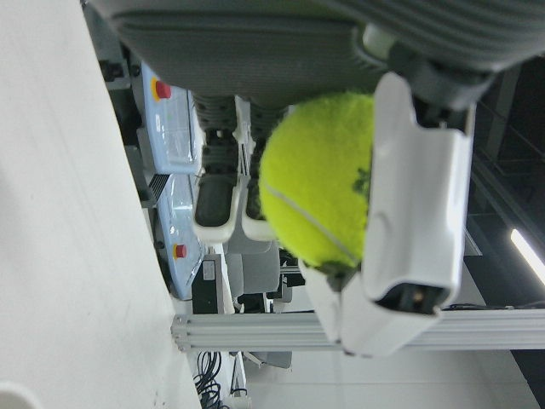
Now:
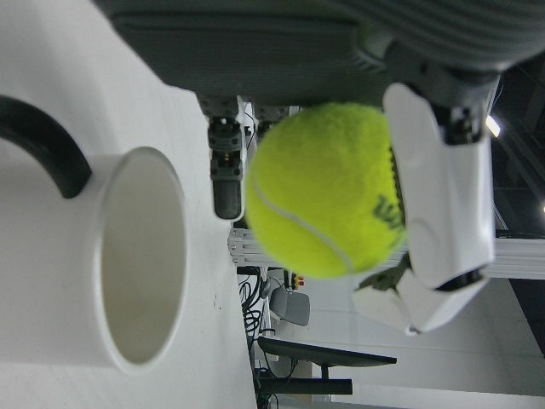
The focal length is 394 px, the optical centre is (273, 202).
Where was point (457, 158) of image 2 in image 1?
moved
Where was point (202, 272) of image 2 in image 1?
[135, 376]
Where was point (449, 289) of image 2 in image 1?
on the gripper
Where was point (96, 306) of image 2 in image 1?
out of view
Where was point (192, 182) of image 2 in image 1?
[117, 289]
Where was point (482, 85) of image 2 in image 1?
on the gripper
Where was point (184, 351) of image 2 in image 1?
out of view
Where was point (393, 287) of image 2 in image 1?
on the gripper
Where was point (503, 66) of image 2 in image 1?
on the gripper
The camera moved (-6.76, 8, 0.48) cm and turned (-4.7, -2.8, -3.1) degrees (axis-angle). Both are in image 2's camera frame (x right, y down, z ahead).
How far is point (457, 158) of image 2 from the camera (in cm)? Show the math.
Match in image 1: it moved, so can't triangulate
Depth ≈ 7.5 cm
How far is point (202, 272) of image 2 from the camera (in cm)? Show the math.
Match in image 1: (135, 376)
Lens distortion: small
Without the rotation = (135, 376) rotated by (4.7, 2.8, 3.1) degrees = (152, 330)
Disparity in y = 330 − 272 = 58 px
Pixels from centre = 330 − 202 = 128 px
Depth = (focal length × move down − pixels from centre × move ahead) / disparity = (394 × 8 − 128 × 0.48) / 58 = (3152 − 61.44) / 58 = 3090.56 / 58 = 53.3 cm
